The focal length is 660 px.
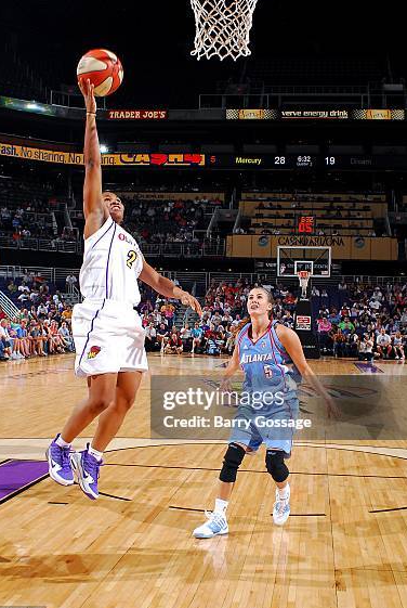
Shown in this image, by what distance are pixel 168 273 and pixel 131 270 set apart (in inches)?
885

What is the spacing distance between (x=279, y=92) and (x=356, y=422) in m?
25.5

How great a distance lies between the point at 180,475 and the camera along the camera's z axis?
609 centimetres

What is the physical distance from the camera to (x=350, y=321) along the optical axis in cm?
2214

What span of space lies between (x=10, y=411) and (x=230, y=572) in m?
6.75

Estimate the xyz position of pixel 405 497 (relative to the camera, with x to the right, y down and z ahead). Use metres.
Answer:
(1.65, 1.59, 5.42)

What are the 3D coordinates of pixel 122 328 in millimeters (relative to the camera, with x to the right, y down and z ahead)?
(-506, 156, 4136)

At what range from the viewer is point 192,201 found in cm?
3304

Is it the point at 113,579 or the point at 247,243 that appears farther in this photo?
the point at 247,243

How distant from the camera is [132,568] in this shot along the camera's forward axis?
12.3 ft

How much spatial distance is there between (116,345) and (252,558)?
152 cm

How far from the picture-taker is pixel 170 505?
5110mm

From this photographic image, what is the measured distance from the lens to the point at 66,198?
1272 inches

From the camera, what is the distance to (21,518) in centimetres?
460

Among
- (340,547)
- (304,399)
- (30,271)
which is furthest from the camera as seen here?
(30,271)

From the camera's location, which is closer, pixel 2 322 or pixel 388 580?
pixel 388 580

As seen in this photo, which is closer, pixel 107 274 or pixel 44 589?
pixel 44 589

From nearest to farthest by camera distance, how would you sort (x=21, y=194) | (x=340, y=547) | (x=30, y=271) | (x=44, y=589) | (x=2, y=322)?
(x=44, y=589)
(x=340, y=547)
(x=2, y=322)
(x=30, y=271)
(x=21, y=194)

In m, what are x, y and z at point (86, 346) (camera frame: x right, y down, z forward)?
(-0.73, 0.26, 4.09)

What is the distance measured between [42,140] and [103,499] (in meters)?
28.4

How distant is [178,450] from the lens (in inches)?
287

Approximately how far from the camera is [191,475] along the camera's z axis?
6.10 metres

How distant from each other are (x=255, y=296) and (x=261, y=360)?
0.46 metres
